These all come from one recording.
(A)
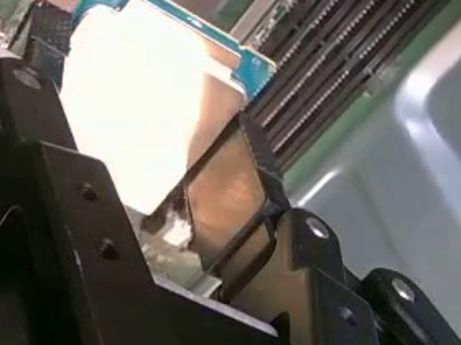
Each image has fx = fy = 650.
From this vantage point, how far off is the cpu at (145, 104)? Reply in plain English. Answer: The cpu at (145, 104) sits 5.7 inches from the camera.
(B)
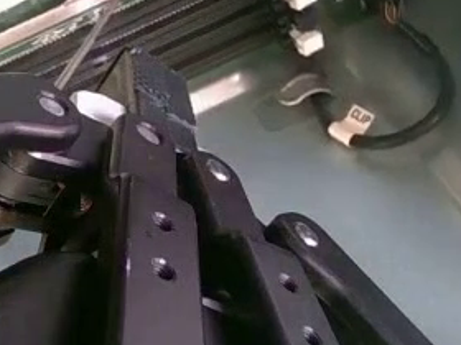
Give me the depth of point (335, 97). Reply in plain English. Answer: Point (335, 97) has a depth from the camera of 9.1 inches.
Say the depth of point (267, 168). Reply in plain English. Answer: Point (267, 168) lies at roughly 8.8 inches from the camera.
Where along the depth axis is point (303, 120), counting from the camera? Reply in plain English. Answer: In this image, the depth of point (303, 120) is roughly 9.1 inches.
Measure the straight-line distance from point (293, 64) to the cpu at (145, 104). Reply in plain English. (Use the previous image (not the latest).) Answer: Between point (293, 64) and the cpu at (145, 104), the distance is 3.0 inches.
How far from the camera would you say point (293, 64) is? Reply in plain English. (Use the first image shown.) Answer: Point (293, 64) sits 8.1 inches from the camera.
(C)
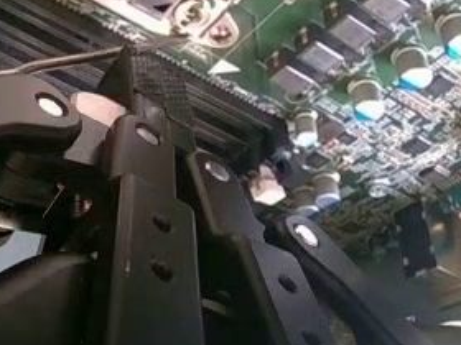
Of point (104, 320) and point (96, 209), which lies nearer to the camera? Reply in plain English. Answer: Comparing how far point (104, 320) and point (96, 209) are from the camera, the nearer is point (104, 320).
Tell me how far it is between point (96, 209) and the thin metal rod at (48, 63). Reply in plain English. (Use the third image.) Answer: Measured point to point, point (96, 209) and the thin metal rod at (48, 63) are 3.2 inches apart.
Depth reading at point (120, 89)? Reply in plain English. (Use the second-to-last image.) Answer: Measured from the camera, point (120, 89) is 5.8 inches away.
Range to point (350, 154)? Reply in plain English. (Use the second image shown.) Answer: The z-distance from the camera to point (350, 154) is 8.7 inches.
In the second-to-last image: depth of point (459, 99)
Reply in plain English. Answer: Point (459, 99) is at a depth of 8.6 inches.
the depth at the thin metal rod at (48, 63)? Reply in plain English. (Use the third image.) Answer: The z-distance from the camera to the thin metal rod at (48, 63) is 6.6 inches.
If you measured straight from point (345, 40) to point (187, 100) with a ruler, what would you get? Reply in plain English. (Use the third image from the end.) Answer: The 3D distance between point (345, 40) and point (187, 100) comes to 3.1 inches.
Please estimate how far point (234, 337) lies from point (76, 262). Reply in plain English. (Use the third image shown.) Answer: Measured point to point, point (234, 337) and point (76, 262) are 0.9 inches apart.
